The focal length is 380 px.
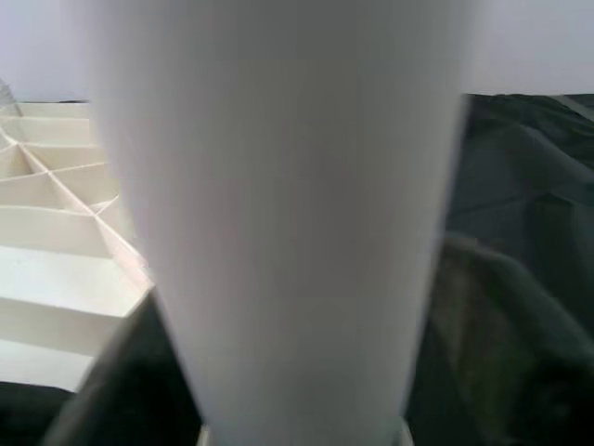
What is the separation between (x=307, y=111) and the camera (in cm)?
4.7

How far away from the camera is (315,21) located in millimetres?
43

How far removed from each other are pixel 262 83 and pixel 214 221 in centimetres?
2.1

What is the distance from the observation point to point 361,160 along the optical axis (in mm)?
50

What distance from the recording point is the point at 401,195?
5.4 cm

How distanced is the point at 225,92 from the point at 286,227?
0.065 ft

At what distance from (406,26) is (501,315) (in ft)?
0.155

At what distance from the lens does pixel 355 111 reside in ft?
0.155

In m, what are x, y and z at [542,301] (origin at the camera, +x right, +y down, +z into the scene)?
(0.040, 0.014, 0.061)

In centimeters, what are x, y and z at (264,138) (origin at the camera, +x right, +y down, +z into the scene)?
(-0.5, -1.0, 4.9)

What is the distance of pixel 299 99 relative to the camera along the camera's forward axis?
0.047m

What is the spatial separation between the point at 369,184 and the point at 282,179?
0.039 ft

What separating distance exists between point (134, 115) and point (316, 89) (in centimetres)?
2.5

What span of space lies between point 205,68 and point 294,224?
23mm

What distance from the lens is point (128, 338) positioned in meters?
0.060

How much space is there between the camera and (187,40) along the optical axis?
0.147ft

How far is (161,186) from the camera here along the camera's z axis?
0.179 feet

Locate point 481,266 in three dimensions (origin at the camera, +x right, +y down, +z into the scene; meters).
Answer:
(0.032, 0.009, 0.066)
